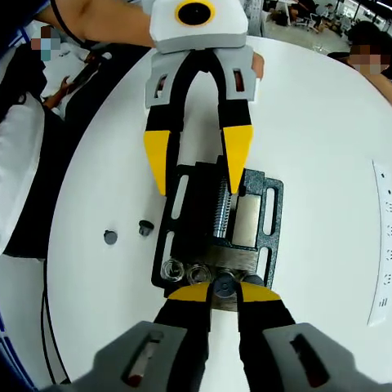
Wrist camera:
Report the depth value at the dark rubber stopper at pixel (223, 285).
11.5 cm

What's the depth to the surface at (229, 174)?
11.5 cm

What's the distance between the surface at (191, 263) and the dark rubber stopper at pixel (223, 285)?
3.9 cm

